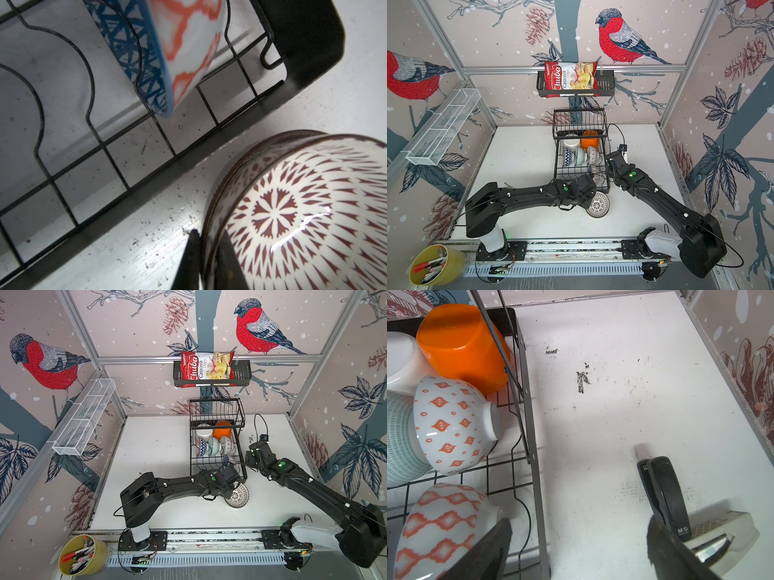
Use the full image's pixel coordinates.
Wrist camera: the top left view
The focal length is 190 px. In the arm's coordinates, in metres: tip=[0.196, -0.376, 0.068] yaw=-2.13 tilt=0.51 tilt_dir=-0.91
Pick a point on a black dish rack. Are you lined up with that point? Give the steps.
Black dish rack: pixel (301, 27)
Where the gripper would land: (206, 238)
Offset right in the image: about 0.062 m
Offset up in the image: about 0.111 m
Image right, in the arm's axes = (cos(yaw), sin(yaw)) = (cos(-2.13), sin(-2.13)) = (-0.531, -0.848)
Image up, in the arm's axes = (-sin(yaw), cos(yaw)) = (0.848, -0.531)
Move = offset right * image right + offset up * image up = 0.062 * (-0.531, -0.848) + 0.111 * (0.848, -0.531) = (0.061, -0.112) m
Target = tip + move = (0.196, -0.376) + (0.061, -0.112) = (0.257, -0.488) m
Distance to move = sqrt(0.061^2 + (-0.112)^2) = 0.128 m
Lined up (within 0.02 m)? 0.128 >= 0.02, so no
